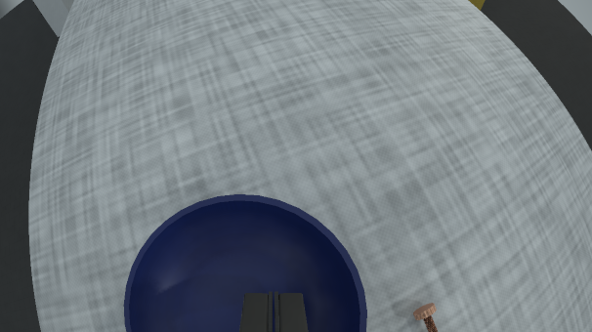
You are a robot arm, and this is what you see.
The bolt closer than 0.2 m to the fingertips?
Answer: Yes
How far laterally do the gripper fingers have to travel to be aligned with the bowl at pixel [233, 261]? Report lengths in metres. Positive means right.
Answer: -0.020
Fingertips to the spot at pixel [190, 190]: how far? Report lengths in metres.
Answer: 0.078
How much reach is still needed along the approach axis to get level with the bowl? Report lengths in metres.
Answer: 0.023
